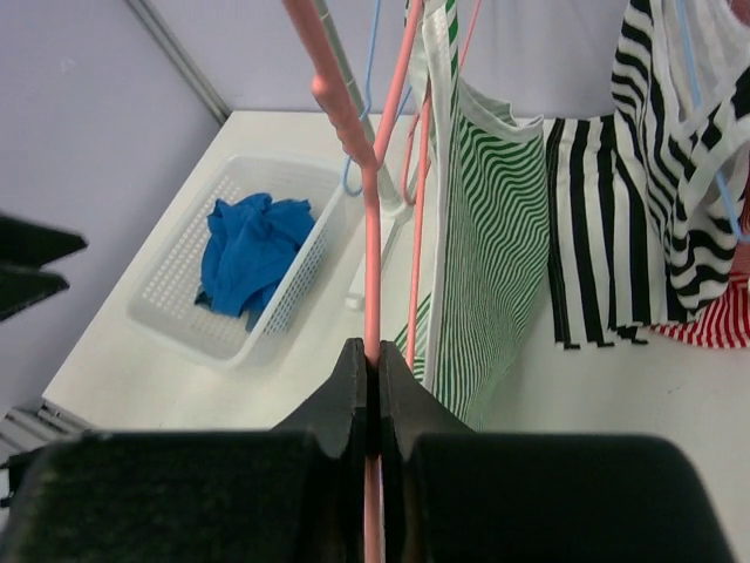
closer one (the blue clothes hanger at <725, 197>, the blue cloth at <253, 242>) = the blue clothes hanger
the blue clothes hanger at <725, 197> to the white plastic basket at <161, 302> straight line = 28.7 inches
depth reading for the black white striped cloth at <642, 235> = 22.8 inches
